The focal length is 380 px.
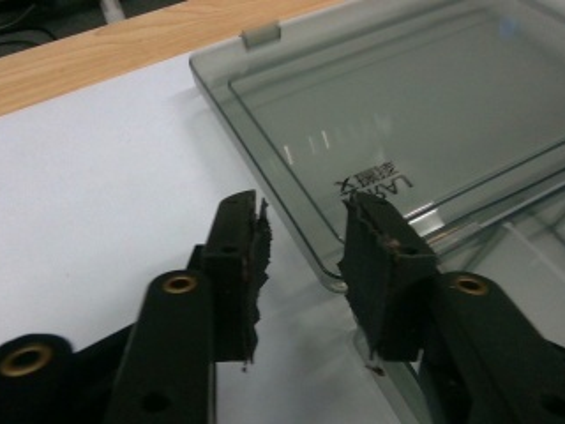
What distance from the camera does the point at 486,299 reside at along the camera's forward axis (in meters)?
0.068

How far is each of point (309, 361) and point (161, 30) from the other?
0.833 feet

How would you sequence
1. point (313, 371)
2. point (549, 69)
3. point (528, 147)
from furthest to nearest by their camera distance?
1. point (549, 69)
2. point (528, 147)
3. point (313, 371)

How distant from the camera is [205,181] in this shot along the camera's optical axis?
175mm

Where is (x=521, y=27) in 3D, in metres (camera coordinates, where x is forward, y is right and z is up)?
(0.230, 0.140, 0.108)

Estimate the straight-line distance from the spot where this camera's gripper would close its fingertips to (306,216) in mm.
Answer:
33

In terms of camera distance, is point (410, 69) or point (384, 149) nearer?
point (384, 149)

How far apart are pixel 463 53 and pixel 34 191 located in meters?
0.234

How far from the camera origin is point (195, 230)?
0.526 ft

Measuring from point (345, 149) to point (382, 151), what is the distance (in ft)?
0.055

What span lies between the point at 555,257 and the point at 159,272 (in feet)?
0.488

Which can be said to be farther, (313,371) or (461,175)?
(461,175)

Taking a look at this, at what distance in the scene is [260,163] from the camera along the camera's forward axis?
17.1cm

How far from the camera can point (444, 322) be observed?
67mm

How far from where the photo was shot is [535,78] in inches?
8.05

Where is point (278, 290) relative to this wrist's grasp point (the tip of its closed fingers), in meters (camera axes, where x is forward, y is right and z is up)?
(0.032, -0.007, -0.022)

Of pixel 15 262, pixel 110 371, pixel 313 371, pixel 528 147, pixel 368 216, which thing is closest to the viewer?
pixel 110 371

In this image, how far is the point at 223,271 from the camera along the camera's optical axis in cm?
7.4

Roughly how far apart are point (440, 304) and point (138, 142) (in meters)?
0.165

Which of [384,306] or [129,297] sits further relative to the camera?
[129,297]

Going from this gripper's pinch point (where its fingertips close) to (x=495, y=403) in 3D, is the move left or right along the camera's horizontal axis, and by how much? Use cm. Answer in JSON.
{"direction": "right", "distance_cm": 2.3}

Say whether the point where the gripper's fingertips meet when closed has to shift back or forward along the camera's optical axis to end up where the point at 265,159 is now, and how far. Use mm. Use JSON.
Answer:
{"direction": "forward", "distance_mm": 59}

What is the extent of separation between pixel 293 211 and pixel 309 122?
0.191ft

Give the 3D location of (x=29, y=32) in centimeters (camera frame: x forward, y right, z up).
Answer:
(135.1, -92.6, 65.5)

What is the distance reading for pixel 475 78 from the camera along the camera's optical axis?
8.09 inches

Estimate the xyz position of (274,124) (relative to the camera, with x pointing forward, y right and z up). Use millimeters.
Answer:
(187, -4, 42)

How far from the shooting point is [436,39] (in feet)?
0.736
